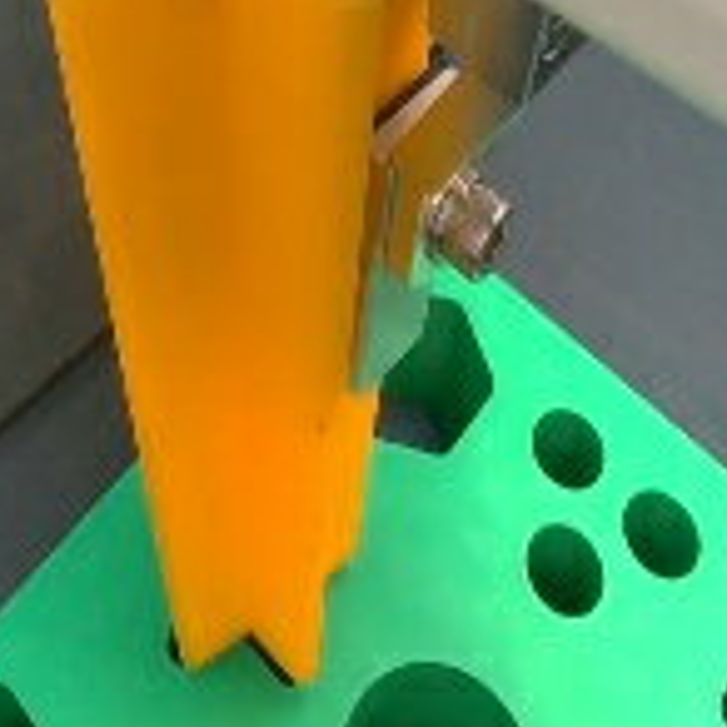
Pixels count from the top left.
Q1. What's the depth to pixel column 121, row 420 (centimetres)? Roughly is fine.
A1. 29 centimetres

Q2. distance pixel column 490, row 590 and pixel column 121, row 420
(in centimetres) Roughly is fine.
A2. 15 centimetres

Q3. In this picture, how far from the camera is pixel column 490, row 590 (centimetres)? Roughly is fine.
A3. 23 centimetres

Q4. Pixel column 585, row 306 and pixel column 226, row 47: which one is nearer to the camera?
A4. pixel column 226, row 47

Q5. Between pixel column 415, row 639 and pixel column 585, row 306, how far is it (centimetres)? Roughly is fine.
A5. 17 centimetres

